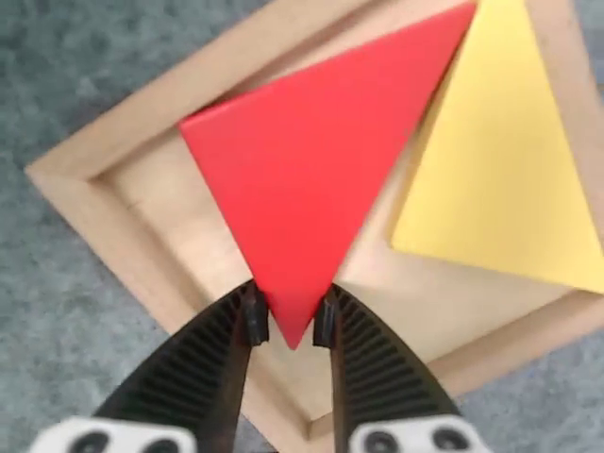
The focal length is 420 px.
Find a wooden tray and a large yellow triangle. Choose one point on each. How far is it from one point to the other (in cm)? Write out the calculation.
Wooden tray: pixel (125, 181), depth: about 10.1 cm
Large yellow triangle: pixel (495, 202), depth: about 10.3 cm
Gap across the image: about 8.9 cm
Depth gap = 10.3 - 10.1 = 0.2 cm
Distance = sqrt(gap across the image^2 + depth gap^2) = sqrt(8.9^2 + 0.2^2) = 8.9 cm
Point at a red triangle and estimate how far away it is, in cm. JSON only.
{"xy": [296, 155], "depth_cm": 9.4}
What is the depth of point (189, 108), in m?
0.091
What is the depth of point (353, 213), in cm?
10.3
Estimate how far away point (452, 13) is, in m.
0.089
